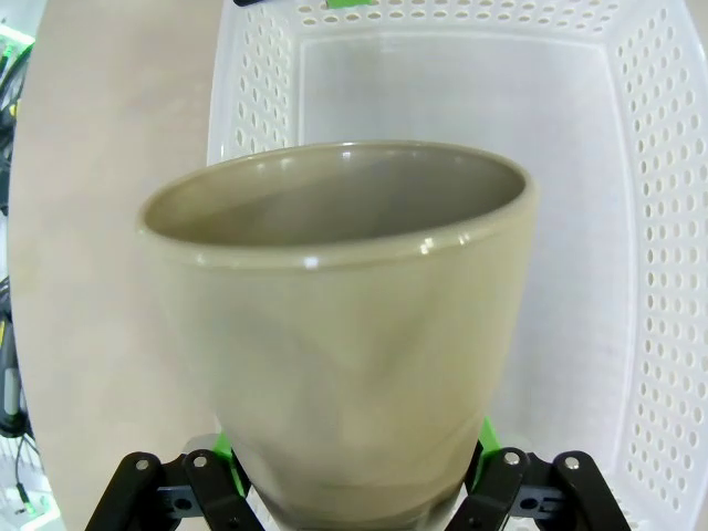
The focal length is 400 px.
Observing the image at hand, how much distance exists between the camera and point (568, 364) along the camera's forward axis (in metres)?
0.190

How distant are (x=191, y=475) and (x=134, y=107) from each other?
23.2cm

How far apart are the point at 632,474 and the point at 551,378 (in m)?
0.081

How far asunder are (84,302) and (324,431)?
0.777ft

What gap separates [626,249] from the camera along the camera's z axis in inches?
7.22

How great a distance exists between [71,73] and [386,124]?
0.251 meters

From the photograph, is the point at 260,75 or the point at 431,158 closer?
the point at 431,158

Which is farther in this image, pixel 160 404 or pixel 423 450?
pixel 160 404

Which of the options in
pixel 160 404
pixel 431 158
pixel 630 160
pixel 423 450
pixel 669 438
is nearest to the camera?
pixel 423 450

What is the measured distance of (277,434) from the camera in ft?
0.231

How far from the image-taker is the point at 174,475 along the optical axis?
0.089m

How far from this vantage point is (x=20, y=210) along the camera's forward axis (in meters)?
0.235

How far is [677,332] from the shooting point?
14.8 centimetres

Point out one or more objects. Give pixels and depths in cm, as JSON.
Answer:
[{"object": "table", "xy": [112, 167], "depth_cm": 22.1}, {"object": "cup", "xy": [343, 333], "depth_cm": 5.6}, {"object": "basket", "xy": [663, 220], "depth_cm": 15.8}]

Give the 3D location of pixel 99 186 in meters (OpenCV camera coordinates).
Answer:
(-0.169, -0.062, 0.222)

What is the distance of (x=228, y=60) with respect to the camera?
13.5 cm

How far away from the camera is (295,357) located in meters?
0.058

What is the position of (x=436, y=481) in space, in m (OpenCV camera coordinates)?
(0.019, 0.048, 0.086)
